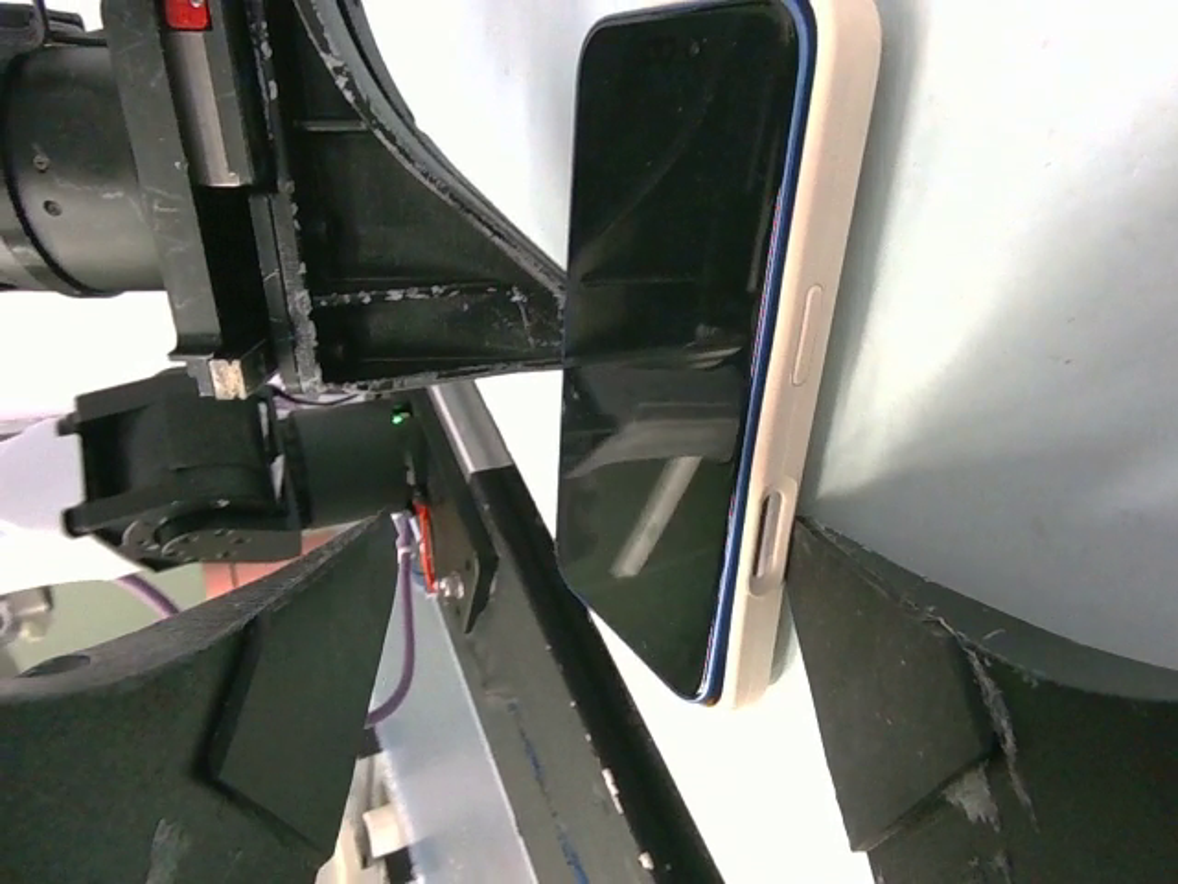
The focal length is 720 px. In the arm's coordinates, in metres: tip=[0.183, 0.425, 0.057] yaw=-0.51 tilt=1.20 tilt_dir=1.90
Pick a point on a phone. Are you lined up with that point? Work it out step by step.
Phone: at (722, 137)
Where the gripper would land if lowered straight down: (674, 513)
Offset right in the picture ≈ 0.015 m
Offset up in the picture ≈ 0.075 m
Picture right, in the arm's axes = (cos(yaw), sin(yaw)) = (cos(-0.51), sin(-0.51)) = (0.873, -0.488)
Picture up, in the arm's axes = (-sin(yaw), cos(yaw)) = (0.488, 0.873)
Move = offset right × picture right + offset up × picture up = 0.015 × (0.873, -0.488) + 0.075 × (0.488, 0.873) = (0.050, 0.058) m
New position = tip + move = (0.183, 0.425) + (0.050, 0.058) = (0.233, 0.483) m
Distance to move = √(0.050² + 0.058²) = 0.077 m
Lined up (within 0.02 m)? 0.077 ≥ 0.02, so no
